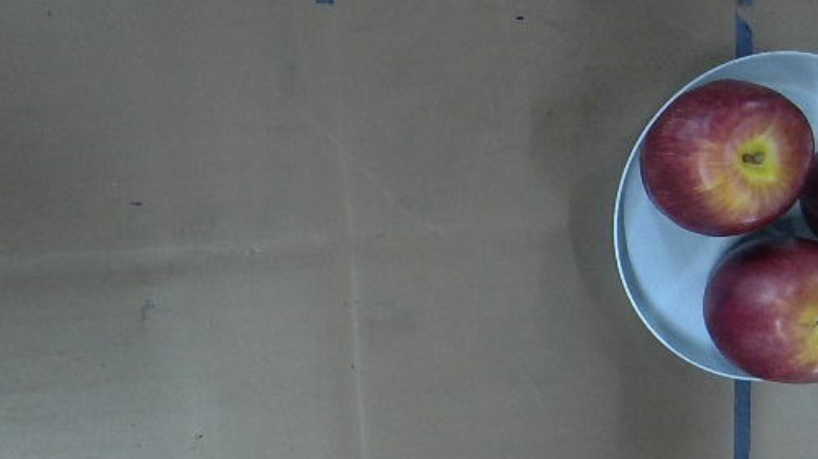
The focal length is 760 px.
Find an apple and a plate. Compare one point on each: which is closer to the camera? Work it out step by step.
Apple: pixel (728, 153), depth ≈ 37.1 cm
Plate: pixel (667, 260), depth ≈ 44.2 cm
Comparison: 37.1 < 44.2
Answer: apple
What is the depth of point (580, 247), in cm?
44.5
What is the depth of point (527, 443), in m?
0.46
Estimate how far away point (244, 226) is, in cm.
43.8
